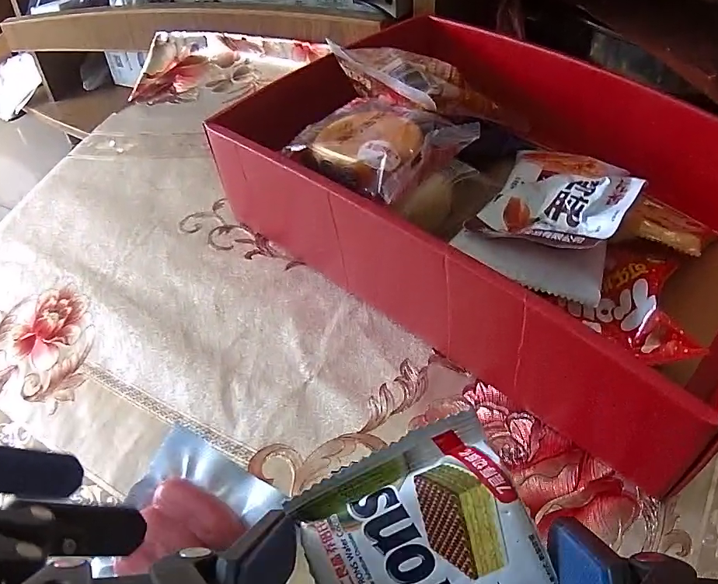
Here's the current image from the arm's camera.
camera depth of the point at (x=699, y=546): 19 cm
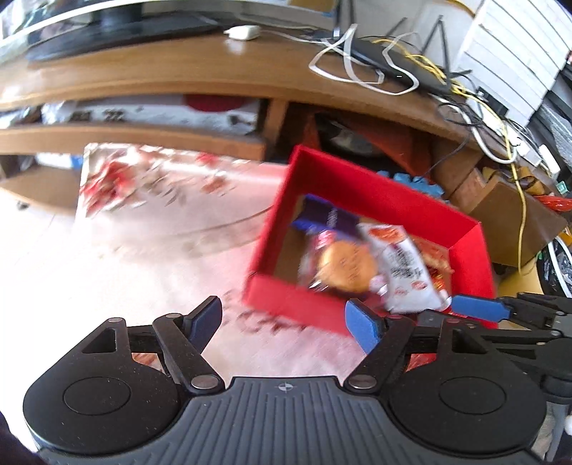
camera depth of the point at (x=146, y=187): 31 cm
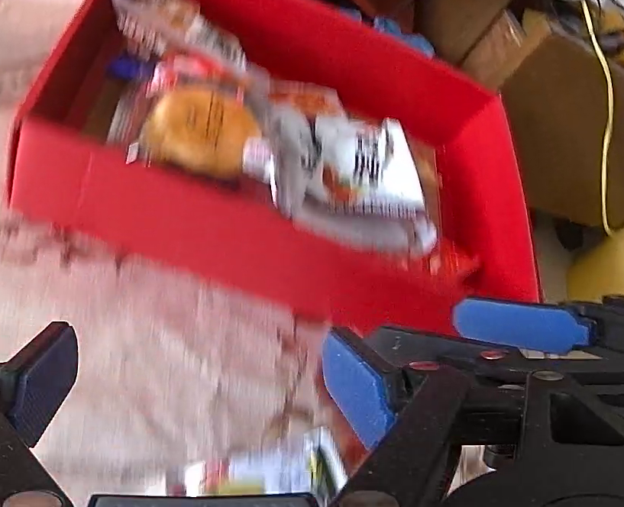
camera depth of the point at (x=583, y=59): 51 cm
